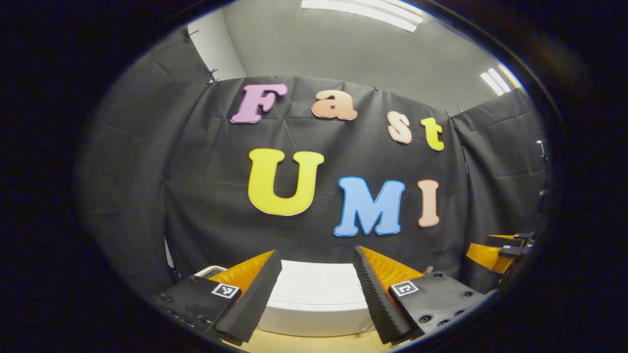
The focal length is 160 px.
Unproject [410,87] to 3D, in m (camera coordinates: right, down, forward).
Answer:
(1.266, -1.368, 1.396)

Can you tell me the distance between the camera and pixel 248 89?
0.75 meters

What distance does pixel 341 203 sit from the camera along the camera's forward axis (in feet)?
2.23

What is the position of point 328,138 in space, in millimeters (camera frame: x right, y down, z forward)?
(75, -230, 738)

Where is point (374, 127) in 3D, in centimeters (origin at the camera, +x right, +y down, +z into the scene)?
(33.1, -32.5, 77.0)

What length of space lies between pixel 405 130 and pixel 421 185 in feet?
1.26

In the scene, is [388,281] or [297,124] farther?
[297,124]

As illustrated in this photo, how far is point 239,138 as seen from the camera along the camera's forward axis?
0.69m

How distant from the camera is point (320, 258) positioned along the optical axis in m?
0.63

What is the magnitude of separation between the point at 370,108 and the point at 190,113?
1.10 metres

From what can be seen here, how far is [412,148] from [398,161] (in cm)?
16.2

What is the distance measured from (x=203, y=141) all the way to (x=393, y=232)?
3.624 ft

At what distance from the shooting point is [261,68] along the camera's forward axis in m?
1.69

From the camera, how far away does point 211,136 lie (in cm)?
66.8

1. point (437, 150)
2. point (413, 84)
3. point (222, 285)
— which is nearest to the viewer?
point (222, 285)

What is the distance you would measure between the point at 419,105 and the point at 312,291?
4.496 ft

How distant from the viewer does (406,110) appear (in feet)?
2.72

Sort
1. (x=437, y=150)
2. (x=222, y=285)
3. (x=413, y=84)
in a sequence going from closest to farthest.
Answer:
(x=222, y=285) → (x=437, y=150) → (x=413, y=84)

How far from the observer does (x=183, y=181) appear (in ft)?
1.95

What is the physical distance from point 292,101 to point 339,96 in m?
0.28

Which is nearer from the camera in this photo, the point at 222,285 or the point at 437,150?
the point at 222,285

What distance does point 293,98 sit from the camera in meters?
0.77

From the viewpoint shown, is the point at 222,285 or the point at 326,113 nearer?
the point at 222,285
